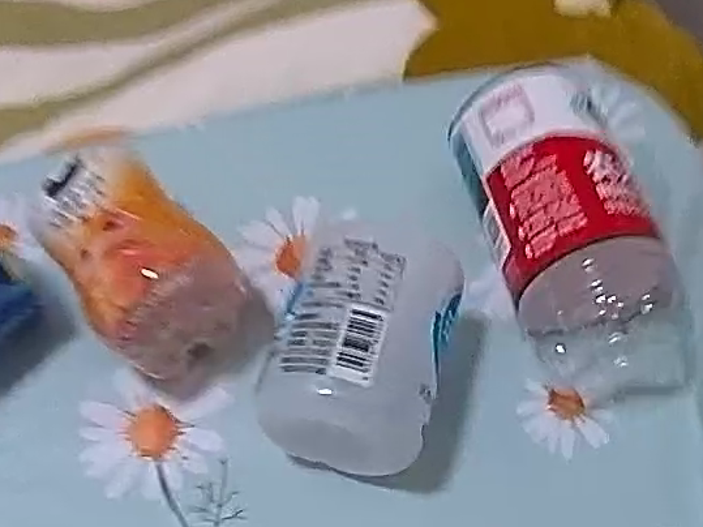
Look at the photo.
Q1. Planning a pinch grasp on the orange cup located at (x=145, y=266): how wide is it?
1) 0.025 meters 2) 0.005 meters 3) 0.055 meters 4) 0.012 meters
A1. 3) 0.055 meters

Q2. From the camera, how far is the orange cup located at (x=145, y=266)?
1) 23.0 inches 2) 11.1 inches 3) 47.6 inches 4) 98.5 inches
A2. 2) 11.1 inches

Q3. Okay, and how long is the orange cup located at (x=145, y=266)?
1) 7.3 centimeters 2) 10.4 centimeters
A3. 2) 10.4 centimeters

